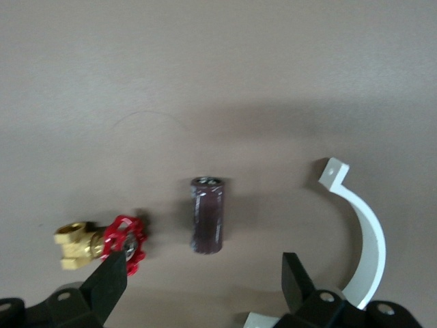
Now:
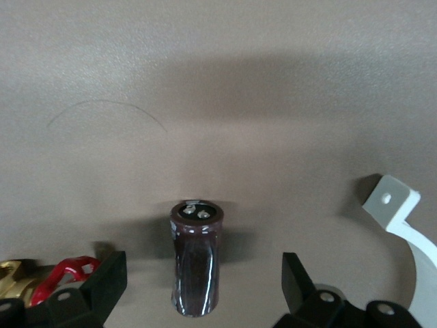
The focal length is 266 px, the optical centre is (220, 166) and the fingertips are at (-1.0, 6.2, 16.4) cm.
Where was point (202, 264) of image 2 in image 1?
[212, 214]
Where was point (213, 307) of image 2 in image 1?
[219, 247]
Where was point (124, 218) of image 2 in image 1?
[158, 190]
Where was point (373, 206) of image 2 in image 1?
[324, 178]
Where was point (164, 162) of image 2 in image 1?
[187, 151]
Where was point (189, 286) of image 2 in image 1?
[203, 230]
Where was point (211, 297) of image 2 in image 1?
[217, 238]
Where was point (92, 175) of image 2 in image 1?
[138, 160]
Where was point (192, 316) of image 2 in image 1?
[205, 253]
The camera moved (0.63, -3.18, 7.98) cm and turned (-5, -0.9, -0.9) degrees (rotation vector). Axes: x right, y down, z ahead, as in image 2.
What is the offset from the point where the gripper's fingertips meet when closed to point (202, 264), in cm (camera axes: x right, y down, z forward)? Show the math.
Same point in image 1: (212, 214)
Lens distortion: small
Corrected for the turn = (212, 214) rotated by (5, 0.9, 0.9) degrees = (216, 190)
Shift in y = 190 - 264 = -74 px
Pixels from centre = 190 - 166 = 24 px
Depth = (focal length * move down - pixels from centre * move ahead) / shift = (266 * (-3.18) - 24 * 7.98) / (-74) = (-845.88 - 191.52) / (-74) = -1037.4 / (-74) = 14.0 cm
Right of the camera = (x - centre x) * depth / focal length = (202 - 220) * 14.0 / 266 = -0.9 cm
Down from the camera = (y - centre y) * depth / focal length = (264 - 166) * 14.0 / 266 = 5.2 cm
Offset = (right, down, depth) - fingertips = (-0.9, 5.2, 14.0) - (-1.0, 6.2, 16.4) = (0.1, -1.0, -2.4) cm
Between the fingers? maybe
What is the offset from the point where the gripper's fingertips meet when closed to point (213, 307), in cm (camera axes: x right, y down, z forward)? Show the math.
Same point in image 1: (219, 247)
Lens distortion: small
Corrected for the turn = (219, 247) rotated by (5, 0.9, 0.9) degrees = (222, 222)
Shift in y = 222 - 307 = -85 px
Pixels from centre = 222 - 166 = 56 px
Depth = (focal length * move down - pixels from centre * move ahead) / shift = (266 * (-3.18) - 56 * 7.98) / (-85) = (-845.88 - 446.88) / (-85) = -1292.76 / (-85) = 15.2 cm
Right of the camera = (x - centre x) * depth / focal length = (213 - 220) * 15.2 / 266 = -0.4 cm
Down from the camera = (y - centre y) * depth / focal length = (307 - 166) * 15.2 / 266 = 8.1 cm
Offset = (right, down, depth) - fingertips = (-0.4, 8.1, 15.2) - (-1.0, 6.2, 16.4) = (0.6, 1.9, -1.2) cm
Between the fingers? maybe
